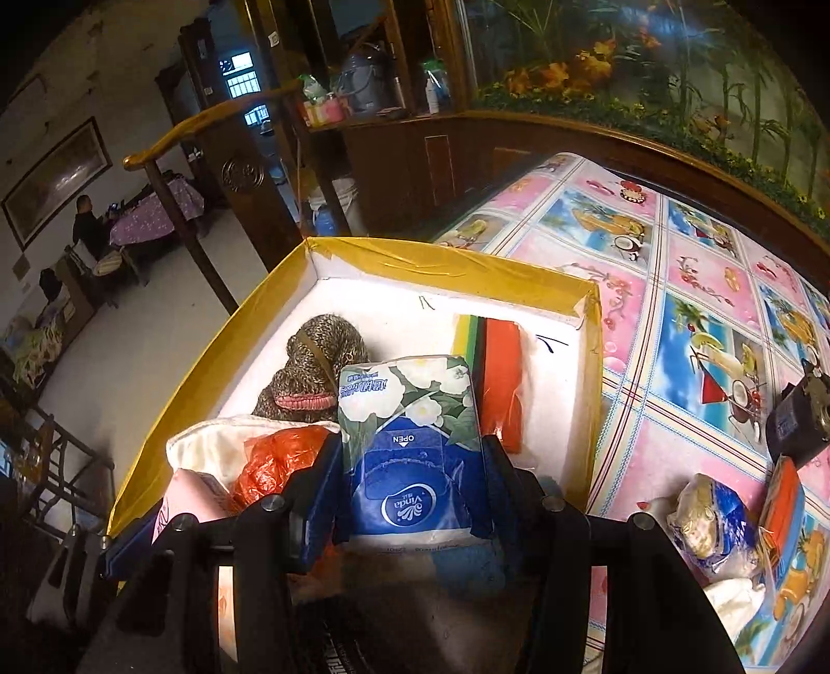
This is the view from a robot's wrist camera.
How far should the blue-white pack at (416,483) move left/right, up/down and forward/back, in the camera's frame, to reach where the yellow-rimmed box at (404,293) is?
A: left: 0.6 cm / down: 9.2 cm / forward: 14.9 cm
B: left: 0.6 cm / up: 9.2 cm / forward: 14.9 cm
B

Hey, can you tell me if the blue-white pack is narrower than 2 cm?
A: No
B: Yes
A

